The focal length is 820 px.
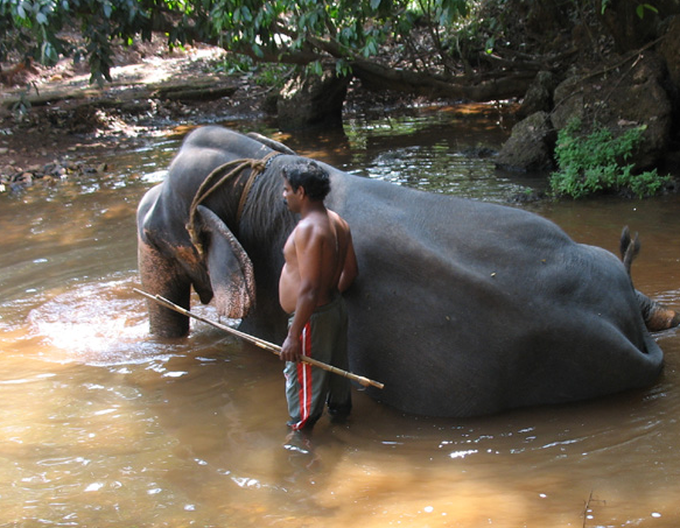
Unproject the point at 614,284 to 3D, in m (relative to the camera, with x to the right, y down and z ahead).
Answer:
(1.34, 0.10, 3.97)

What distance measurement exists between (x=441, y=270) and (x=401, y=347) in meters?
0.46

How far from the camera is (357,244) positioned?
414 cm

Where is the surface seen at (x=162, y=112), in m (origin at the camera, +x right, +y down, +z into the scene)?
(-2.98, -2.55, 13.94)

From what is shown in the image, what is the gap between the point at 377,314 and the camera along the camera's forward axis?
4.12 m

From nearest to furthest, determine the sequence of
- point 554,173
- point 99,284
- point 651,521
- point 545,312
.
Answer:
point 651,521 → point 545,312 → point 99,284 → point 554,173

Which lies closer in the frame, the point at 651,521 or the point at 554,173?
the point at 651,521

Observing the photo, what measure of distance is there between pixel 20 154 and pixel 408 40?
18.2 feet

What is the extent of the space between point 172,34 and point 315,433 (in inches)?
257

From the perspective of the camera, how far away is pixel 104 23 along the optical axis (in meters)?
8.49

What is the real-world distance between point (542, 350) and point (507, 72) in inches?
351

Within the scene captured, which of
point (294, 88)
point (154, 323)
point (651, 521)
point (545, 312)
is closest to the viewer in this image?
point (651, 521)

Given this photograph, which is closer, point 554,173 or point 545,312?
point 545,312

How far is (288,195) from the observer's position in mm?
3792

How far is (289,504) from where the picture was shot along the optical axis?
11.1 feet

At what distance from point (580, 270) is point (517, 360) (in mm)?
526

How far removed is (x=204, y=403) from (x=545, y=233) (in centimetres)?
201

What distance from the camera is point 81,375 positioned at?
486cm

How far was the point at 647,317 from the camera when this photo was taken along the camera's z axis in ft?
15.9

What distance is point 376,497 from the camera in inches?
134

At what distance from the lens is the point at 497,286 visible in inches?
150

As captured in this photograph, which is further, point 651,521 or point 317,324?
point 317,324

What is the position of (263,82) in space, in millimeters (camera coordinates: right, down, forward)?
(-1327, -3140, 14233)
